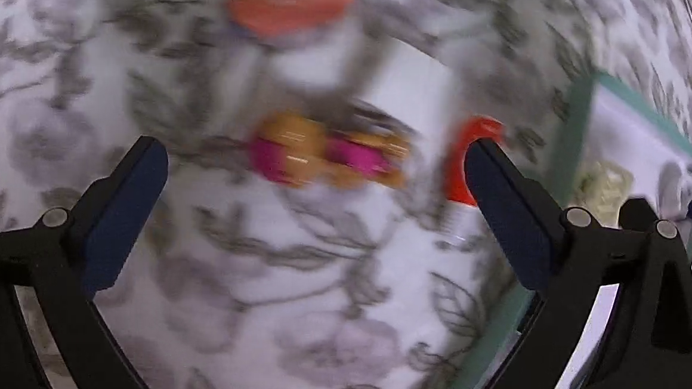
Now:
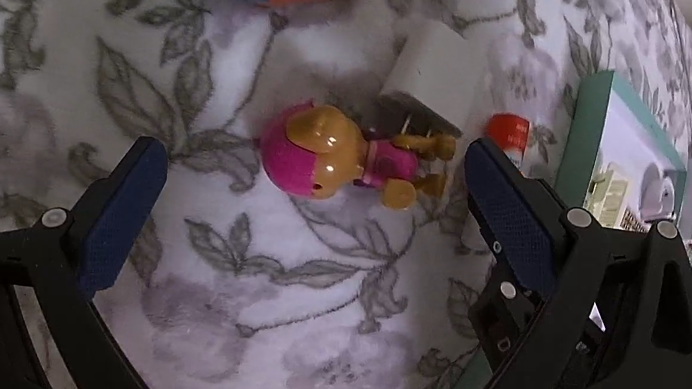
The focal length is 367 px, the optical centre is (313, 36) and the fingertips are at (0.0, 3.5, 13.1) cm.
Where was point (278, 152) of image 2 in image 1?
[263, 152]
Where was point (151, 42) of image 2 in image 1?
[170, 70]
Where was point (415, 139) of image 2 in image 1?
[369, 138]
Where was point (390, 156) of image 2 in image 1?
[347, 151]
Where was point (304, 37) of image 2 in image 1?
[285, 61]
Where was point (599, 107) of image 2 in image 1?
[583, 107]
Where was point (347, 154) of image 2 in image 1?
[311, 151]
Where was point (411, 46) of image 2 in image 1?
[375, 63]
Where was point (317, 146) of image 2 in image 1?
[286, 145]
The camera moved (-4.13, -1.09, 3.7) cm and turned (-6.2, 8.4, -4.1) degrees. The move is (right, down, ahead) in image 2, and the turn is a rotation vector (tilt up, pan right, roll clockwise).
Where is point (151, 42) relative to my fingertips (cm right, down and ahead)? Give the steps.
Same point in image 1: (170, 70)
Lens distortion: small
With the camera's turn undone = (170, 70) rotated by (6.2, -8.4, 4.1) degrees = (103, 18)
Shift in x = 103 - 151 = -48 px
Pixels from centre = 103 - 313 = -210 px
Depth = (focal length * move right - pixels from centre * move ahead) / shift = (367 * (-4.13) - (-210) * 3.7) / (-48) = (-1515.71 - (-777)) / (-48) = -738.71 / (-48) = 15.4 cm
Right of the camera: about -7.3 cm
Down from the camera: about 0.2 cm
From the fingertips = (right, down, depth) - fingertips = (-7.3, 0.2, 15.4) - (0.0, 3.5, 13.1) = (-7.3, -3.3, 2.3) cm
Between the fingers? no
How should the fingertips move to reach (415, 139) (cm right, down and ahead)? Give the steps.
Same point in image 1: (369, 138)
Lens distortion: small
With the camera's turn undone = (369, 138) rotated by (6.2, -8.4, 4.1) degrees = (308, 97)
Shift in x = 308 - 415 = -107 px
Pixels from centre = 308 - 313 = -5 px
Depth = (focal length * move right - pixels from centre * move ahead) / shift = (367 * (-4.13) - (-5) * 3.7) / (-107) = (-1515.71 - (-18.5)) / (-107) = -1497.21 / (-107) = 14.0 cm
Right of the camera: about 4.1 cm
Down from the camera: about 4.1 cm
From the fingertips = (right, down, depth) - fingertips = (4.1, 4.1, 14.0) - (0.0, 3.5, 13.1) = (4.1, 0.6, 0.9) cm
Between the fingers? maybe
